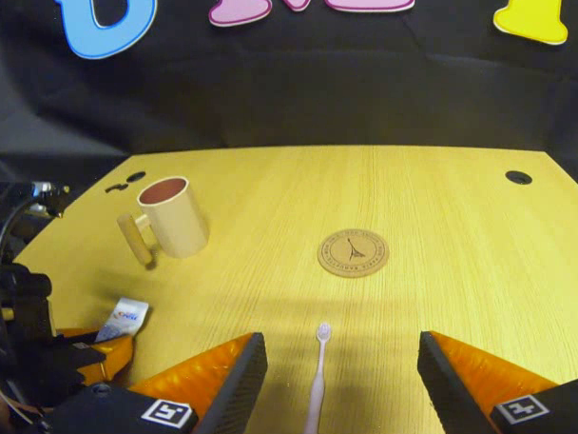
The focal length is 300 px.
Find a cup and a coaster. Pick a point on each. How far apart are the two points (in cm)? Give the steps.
Cup: at (172, 217), depth ≈ 34.6 cm
Coaster: at (352, 253), depth ≈ 38.0 cm
Offset across the image ≈ 23.1 cm
Depth offset = 38.0 − 34.6 = 3.4 cm
Distance = √(offset across the image² + depth offset²) = √(23.1² + 3.4²) = 23.3 cm
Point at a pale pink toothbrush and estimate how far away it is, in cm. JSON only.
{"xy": [314, 397], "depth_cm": 21.7}
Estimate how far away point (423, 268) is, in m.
0.348
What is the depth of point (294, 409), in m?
0.209
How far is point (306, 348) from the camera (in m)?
0.266
